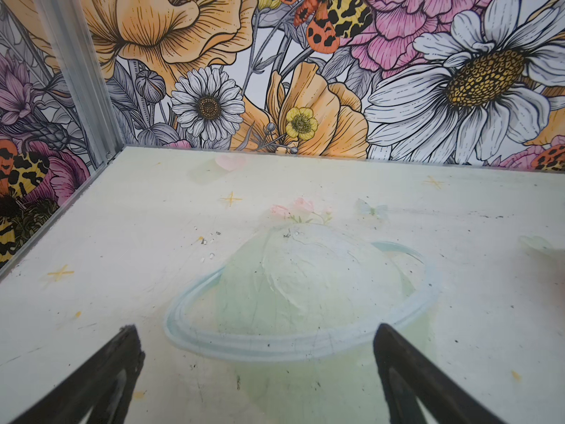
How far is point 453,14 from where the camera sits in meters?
0.356

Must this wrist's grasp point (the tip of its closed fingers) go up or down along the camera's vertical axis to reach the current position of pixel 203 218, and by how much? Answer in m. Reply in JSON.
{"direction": "up", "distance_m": 0.041}

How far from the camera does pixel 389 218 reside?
33.7cm

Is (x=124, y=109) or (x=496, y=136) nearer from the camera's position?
(x=124, y=109)

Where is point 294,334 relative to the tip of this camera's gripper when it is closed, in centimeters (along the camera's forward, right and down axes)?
(11.4, 1.9, 4.9)

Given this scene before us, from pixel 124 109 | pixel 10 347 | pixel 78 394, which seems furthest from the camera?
pixel 124 109

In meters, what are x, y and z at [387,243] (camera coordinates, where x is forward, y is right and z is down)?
(0.303, 0.125, 0.035)

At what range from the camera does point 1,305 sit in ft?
0.621

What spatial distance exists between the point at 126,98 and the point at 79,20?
11.1cm

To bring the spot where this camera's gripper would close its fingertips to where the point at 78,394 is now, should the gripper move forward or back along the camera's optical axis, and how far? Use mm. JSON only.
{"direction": "back", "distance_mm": 35}

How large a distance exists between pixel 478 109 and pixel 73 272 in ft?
2.060

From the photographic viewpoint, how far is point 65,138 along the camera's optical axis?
34.2 cm

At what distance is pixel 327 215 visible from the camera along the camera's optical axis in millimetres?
328

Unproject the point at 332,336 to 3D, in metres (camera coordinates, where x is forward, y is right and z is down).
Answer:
(0.212, 0.042, 0.100)

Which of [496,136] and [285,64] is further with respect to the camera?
[496,136]

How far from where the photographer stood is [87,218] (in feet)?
0.891

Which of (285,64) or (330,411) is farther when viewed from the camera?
(285,64)

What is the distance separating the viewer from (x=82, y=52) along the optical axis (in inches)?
13.18

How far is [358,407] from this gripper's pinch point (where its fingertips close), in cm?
13.3

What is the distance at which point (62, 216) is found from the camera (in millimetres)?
271

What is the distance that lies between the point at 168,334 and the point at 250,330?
0.227 ft

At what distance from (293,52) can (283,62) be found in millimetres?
21

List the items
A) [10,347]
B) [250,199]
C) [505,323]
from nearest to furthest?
[10,347]
[505,323]
[250,199]

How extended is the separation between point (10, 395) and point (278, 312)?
0.658ft

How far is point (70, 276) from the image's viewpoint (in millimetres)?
218

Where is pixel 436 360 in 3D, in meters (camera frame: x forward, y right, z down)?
(0.211, 0.124, 0.113)

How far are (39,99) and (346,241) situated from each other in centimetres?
44.7
